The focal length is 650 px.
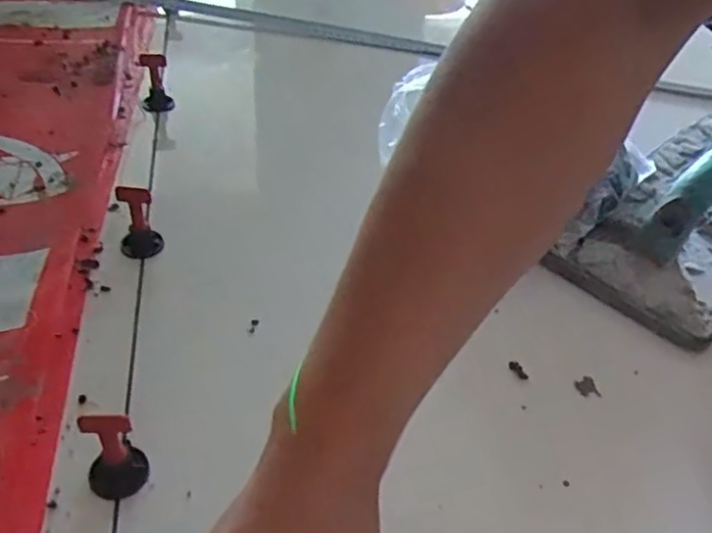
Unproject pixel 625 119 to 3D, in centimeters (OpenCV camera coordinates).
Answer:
(10.9, -6.0, 26.6)

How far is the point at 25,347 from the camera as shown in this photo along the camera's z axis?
0.403 metres

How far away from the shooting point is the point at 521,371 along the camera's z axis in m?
0.429

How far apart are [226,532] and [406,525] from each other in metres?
0.129

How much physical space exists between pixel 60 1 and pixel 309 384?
2.517 feet

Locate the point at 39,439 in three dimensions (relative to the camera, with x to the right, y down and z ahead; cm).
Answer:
(-17.6, 9.6, 36.4)

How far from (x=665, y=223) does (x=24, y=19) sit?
2.396 feet

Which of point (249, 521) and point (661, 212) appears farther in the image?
point (661, 212)

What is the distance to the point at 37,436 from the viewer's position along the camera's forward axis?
36.5 centimetres

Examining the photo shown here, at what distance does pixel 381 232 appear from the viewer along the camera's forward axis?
10.26 inches

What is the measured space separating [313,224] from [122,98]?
27.9cm

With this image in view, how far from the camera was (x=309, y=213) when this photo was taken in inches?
32.47

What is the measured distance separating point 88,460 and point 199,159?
16.85 inches

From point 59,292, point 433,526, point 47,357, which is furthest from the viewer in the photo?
point 59,292

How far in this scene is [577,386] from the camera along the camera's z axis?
426mm

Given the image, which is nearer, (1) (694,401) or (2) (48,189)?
(1) (694,401)

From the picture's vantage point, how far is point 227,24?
2.773 feet

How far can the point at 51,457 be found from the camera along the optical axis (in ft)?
1.176

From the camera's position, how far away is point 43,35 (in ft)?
2.439

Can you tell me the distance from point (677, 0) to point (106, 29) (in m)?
0.701

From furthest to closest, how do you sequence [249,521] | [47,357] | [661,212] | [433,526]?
[661,212], [47,357], [433,526], [249,521]

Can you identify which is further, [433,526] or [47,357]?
[47,357]

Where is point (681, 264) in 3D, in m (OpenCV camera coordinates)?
(0.256, -0.002, 0.515)
